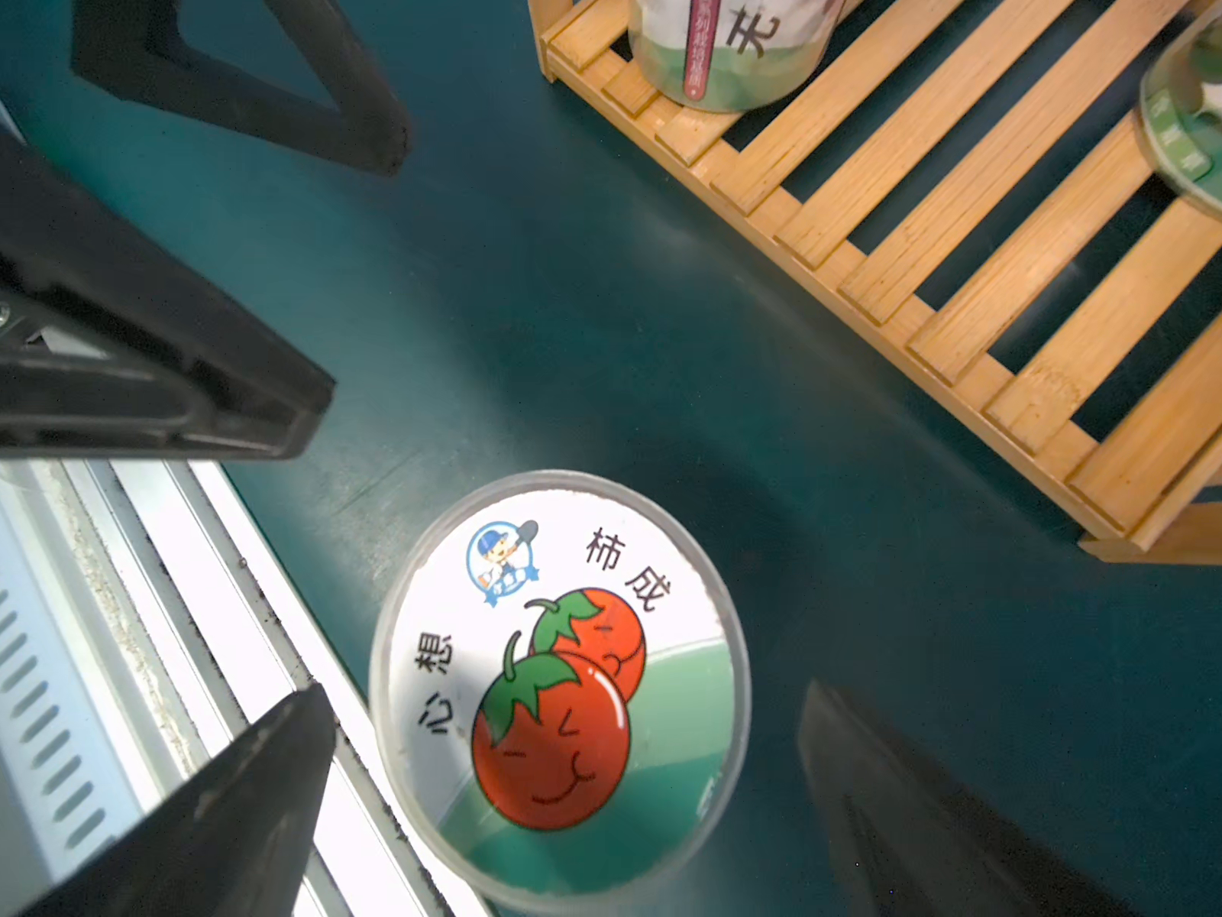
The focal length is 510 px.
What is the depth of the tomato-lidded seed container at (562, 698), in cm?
10.3
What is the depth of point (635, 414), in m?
0.212
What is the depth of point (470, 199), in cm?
24.2
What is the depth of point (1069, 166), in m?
0.208
